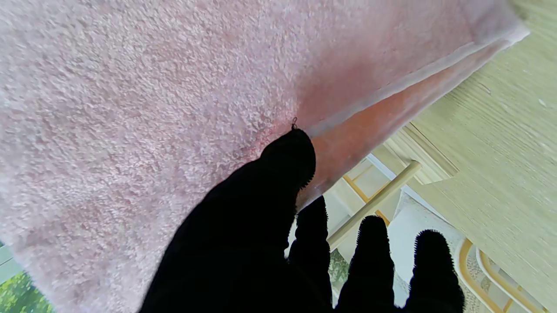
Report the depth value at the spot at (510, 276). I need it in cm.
The distance from the camera to the spot at (510, 276) is 31.1 centimetres.

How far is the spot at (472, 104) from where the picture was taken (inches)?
The camera is separated from the spot at (472, 104) by 8.1 inches.

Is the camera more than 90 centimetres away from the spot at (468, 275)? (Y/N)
N

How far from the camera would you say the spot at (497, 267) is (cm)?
The spot at (497, 267) has a depth from the camera of 32.3 centimetres.

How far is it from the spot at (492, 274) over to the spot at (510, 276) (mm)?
The distance of the spot at (492, 274) from the spot at (510, 276) is about 33 millimetres.

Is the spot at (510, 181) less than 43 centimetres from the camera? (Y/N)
Y

